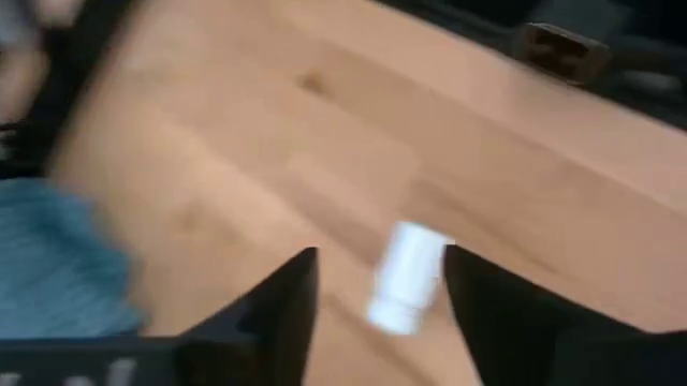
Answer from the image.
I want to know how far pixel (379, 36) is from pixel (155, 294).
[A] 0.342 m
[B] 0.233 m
[A] 0.342 m
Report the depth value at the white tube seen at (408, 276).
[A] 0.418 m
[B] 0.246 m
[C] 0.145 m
[B] 0.246 m
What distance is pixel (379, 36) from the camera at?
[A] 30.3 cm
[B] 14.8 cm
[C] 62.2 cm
[A] 30.3 cm
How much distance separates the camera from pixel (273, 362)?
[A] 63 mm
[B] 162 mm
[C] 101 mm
[A] 63 mm
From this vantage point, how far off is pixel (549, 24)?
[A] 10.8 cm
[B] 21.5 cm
[B] 21.5 cm
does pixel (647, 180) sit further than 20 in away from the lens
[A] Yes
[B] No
[B] No
